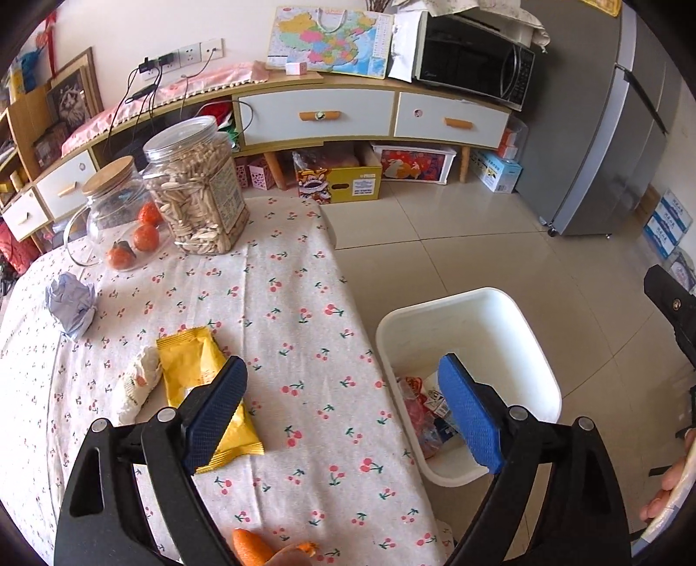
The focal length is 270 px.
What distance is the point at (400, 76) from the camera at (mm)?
Roughly 649 millimeters from the viewpoint.
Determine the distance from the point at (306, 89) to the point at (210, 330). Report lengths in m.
approx 0.719 meters
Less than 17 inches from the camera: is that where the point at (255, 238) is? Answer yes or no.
Yes.
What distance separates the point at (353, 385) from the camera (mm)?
223 millimeters.
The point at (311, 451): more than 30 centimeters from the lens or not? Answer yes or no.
No.
